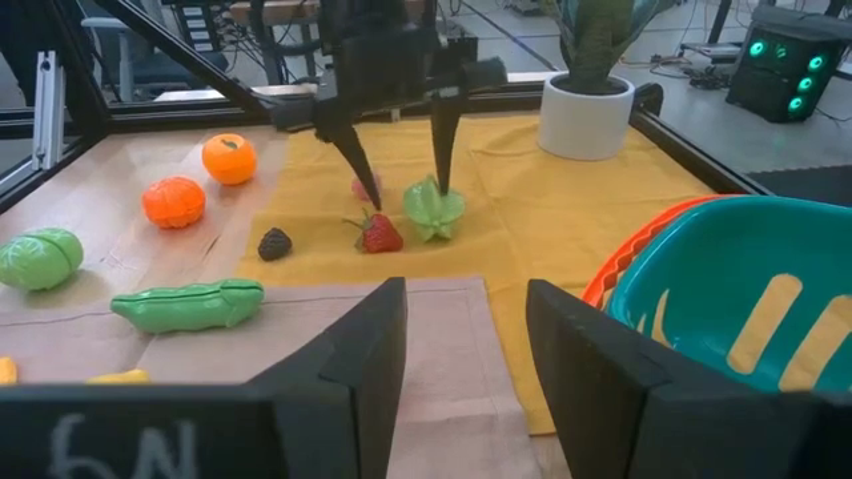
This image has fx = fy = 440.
Does the end effector need a leftward or rightward shift to align with the green toy vegetable at pixel (x=196, y=306)? Return JSON. Answer: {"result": "left"}
what's the side-to-side gap from the fingers to the fruit at pixel (x=380, y=240)
Report lengths in m. Return JSON. Count right as positive. Answer: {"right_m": -0.046}
0.09 meters forward along the gripper axis — would that still leave it short of the green toy vegetable at pixel (x=196, y=306)? Return JSON. Answer: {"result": true}
